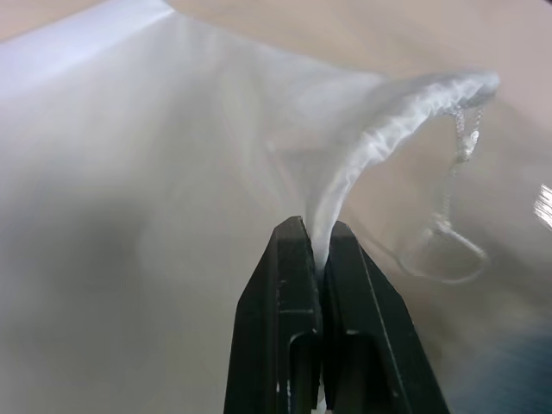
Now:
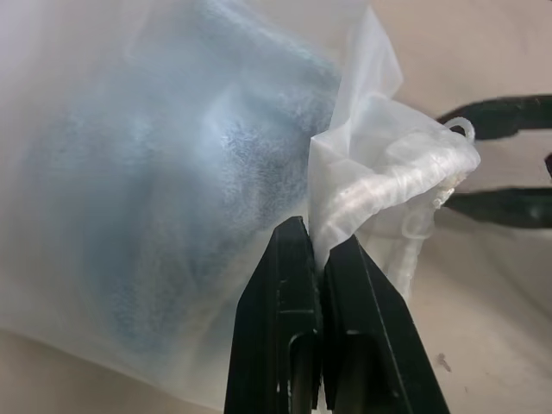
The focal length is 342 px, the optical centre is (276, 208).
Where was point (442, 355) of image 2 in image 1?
hidden
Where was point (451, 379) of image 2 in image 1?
hidden
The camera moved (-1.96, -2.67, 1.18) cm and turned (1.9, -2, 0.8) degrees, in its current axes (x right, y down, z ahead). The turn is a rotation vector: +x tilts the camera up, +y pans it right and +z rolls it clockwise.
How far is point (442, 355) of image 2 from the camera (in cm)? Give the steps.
Same point in image 1: hidden, so can't triangulate
Depth ≈ 16.1 cm
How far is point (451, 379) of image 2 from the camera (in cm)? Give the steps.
Same point in image 1: hidden, so can't triangulate
Depth ≈ 15.7 cm
